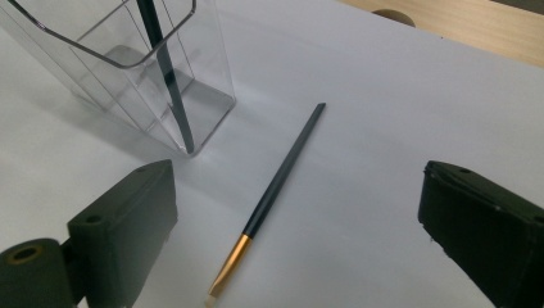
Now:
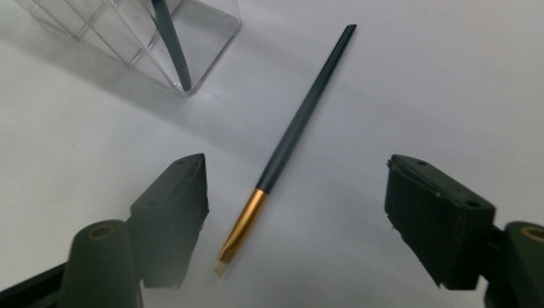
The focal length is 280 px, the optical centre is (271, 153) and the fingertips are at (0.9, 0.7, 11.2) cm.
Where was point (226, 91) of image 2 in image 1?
[222, 154]
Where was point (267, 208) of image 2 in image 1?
[252, 251]
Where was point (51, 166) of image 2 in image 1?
[73, 213]
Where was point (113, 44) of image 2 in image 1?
[133, 115]
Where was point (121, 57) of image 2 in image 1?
[139, 125]
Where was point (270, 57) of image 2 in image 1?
[257, 127]
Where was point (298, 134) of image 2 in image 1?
[278, 187]
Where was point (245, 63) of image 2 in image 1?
[238, 132]
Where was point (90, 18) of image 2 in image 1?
[117, 95]
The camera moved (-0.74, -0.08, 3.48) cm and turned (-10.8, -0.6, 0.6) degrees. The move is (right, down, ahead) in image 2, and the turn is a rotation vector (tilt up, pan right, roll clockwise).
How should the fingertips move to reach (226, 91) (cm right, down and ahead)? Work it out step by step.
Same point in image 1: (222, 154)
Lens distortion: small
Without the rotation = (222, 154) rotated by (10.8, 0.6, -0.6) degrees = (224, 101)
Disparity in y = 101 - 91 = 10 px
Pixels from centre = 101 - 153 = -52 px
Depth = (focal length · move down - pixels from centre · move ahead) / disparity = (280 · (-0.08) - (-52) · 3.48) / 10 = (-22.4 - (-180.96)) / 10 = 158.56 / 10 = 15.9 cm
Right of the camera = (x - centre x) · depth / focal length = (226 - 271) · 15.9 / 280 = -2.6 cm
Down from the camera = (y - centre y) · depth / focal length = (91 - 153) · 15.9 / 280 = -3.5 cm
Offset = (right, down, depth) - fingertips = (-2.6, -3.5, 15.9) - (0.9, 0.7, 11.2) = (-3.5, -4.2, 4.7) cm
If I closed now, would that point be between the fingertips? no
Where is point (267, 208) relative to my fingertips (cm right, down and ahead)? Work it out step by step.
Same point in image 1: (252, 251)
Lens distortion: small
Without the rotation = (252, 251) rotated by (10.8, 0.6, -0.6) degrees = (256, 195)
Disparity in y = 195 - 208 = -13 px
Pixels from centre = 195 - 153 = 42 px
Depth = (focal length · move down - pixels from centre · move ahead) / disparity = (280 · (-0.08) - 42 · 3.48) / (-13) = (-22.4 - 146.16) / (-13) = -168.56 / (-13) = 13.0 cm
Right of the camera = (x - centre x) · depth / focal length = (267 - 271) · 13.0 / 280 = -0.2 cm
Down from the camera = (y - centre y) · depth / focal length = (208 - 153) · 13.0 / 280 = 2.6 cm
Offset = (right, down, depth) - fingertips = (-0.2, 2.6, 13.0) - (0.9, 0.7, 11.2) = (-1.1, 1.9, 1.8) cm
If I closed now, would that point be between the fingertips? no
